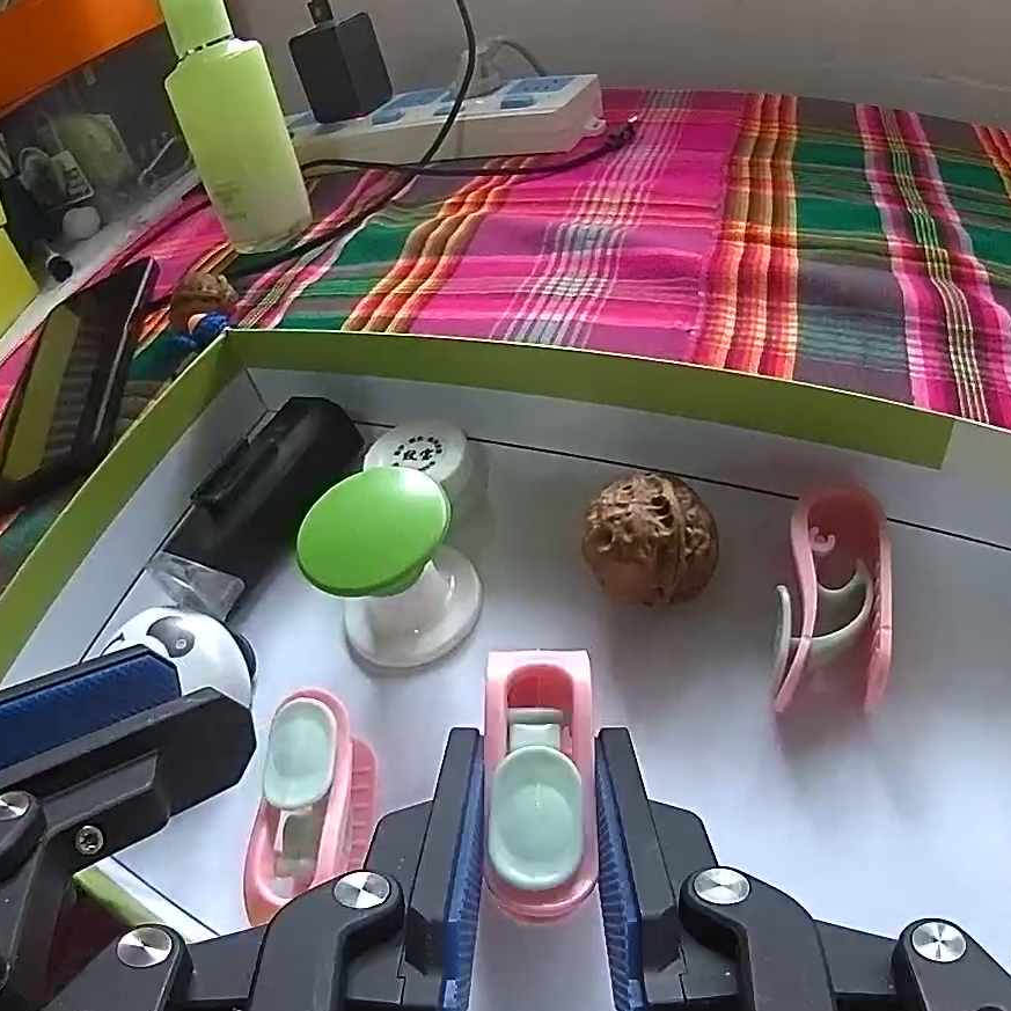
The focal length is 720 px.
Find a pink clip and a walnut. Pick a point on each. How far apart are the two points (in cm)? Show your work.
Pink clip: pixel (345, 807), depth ≈ 12.4 cm
Walnut: pixel (647, 541), depth ≈ 13.7 cm
Difference in the image plane ≈ 7.6 cm
Depth difference = 13.7 - 12.4 = 1.3 cm
Total distance = √(difference in the image plane² + depth difference²) = √(7.6² + 1.3²) = 7.7 cm
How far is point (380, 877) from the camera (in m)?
0.081
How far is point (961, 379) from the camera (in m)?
0.183
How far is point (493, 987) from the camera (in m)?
0.114
